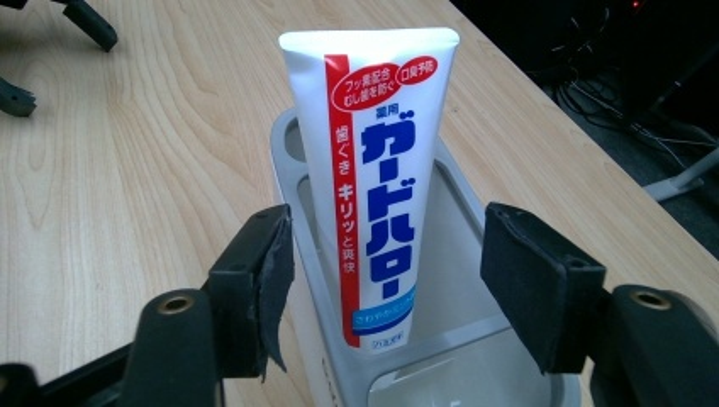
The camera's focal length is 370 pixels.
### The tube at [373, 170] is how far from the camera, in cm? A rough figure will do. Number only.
12

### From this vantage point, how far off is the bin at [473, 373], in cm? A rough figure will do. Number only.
19

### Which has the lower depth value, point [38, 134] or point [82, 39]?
point [38, 134]

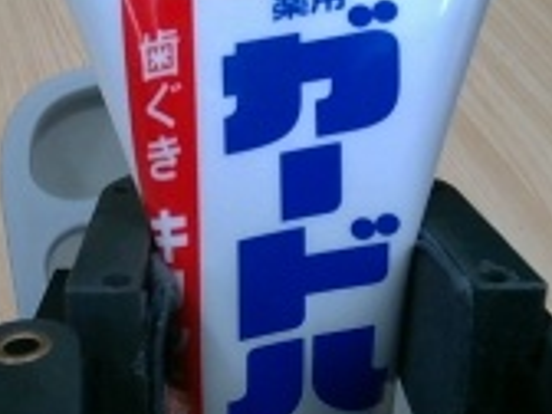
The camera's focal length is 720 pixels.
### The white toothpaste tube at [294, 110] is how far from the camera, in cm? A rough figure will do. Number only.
7

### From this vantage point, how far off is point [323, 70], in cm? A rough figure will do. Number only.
7

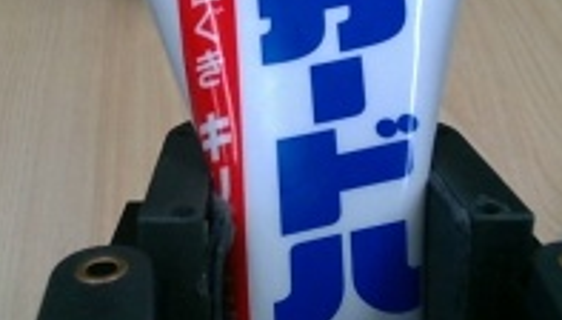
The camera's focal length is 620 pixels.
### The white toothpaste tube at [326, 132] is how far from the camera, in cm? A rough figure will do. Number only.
8

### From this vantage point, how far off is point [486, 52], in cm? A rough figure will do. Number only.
33

